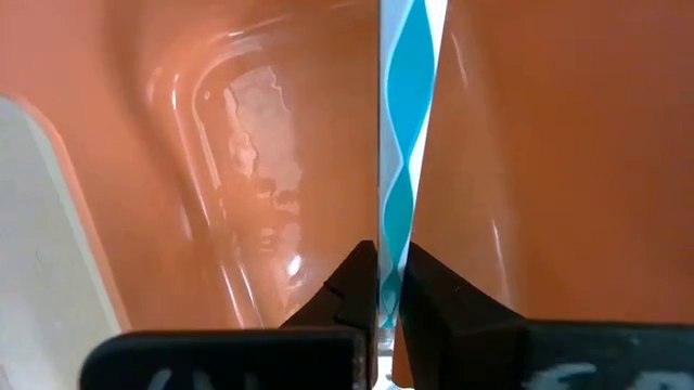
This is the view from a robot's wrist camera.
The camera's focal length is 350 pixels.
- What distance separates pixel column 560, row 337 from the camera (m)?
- 0.035 m
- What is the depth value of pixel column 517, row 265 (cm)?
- 14.7 cm
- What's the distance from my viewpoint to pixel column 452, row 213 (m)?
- 0.147 m
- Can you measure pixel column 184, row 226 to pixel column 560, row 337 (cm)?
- 14.0 cm
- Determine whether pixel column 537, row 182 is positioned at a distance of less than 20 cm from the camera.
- yes
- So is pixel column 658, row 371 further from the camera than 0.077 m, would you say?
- no
